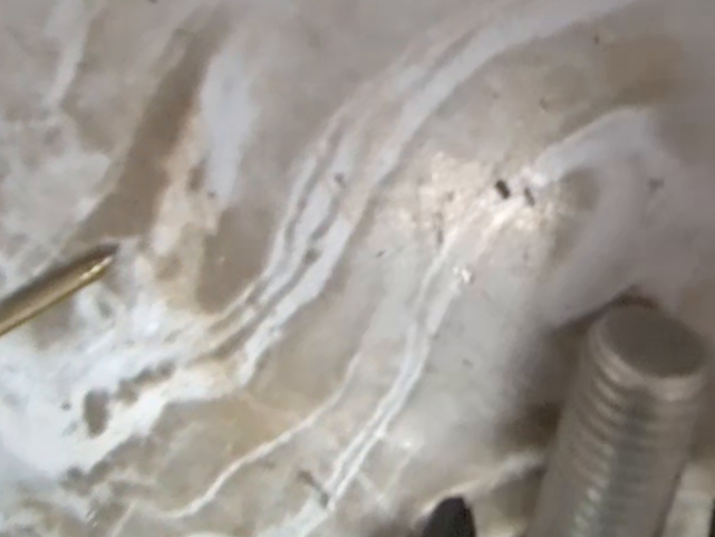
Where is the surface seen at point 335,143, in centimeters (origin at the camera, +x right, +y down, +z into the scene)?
(-0.2, -1.5, 9.9)

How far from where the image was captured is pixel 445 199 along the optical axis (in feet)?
0.315

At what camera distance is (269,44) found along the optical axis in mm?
96

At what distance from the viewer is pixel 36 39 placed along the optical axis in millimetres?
113

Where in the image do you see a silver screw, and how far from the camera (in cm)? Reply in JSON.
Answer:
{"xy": [612, 490], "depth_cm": 8.6}

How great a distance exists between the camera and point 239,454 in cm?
13.7

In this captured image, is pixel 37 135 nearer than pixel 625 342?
No

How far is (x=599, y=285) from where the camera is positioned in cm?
9.2

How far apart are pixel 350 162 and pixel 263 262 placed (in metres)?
0.022

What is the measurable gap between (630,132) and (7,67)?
0.085 metres

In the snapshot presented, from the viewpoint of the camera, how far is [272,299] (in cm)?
11.7

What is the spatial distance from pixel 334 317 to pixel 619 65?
5.4 centimetres

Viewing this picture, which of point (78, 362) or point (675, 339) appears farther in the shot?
point (78, 362)

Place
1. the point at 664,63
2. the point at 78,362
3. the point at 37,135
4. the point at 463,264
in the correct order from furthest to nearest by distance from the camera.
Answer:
the point at 78,362 > the point at 37,135 > the point at 463,264 > the point at 664,63

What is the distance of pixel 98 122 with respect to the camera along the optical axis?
0.377 ft

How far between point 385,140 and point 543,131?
2.0 centimetres

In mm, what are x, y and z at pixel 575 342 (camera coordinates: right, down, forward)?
(28, 9, 97)

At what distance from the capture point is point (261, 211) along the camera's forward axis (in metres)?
0.110
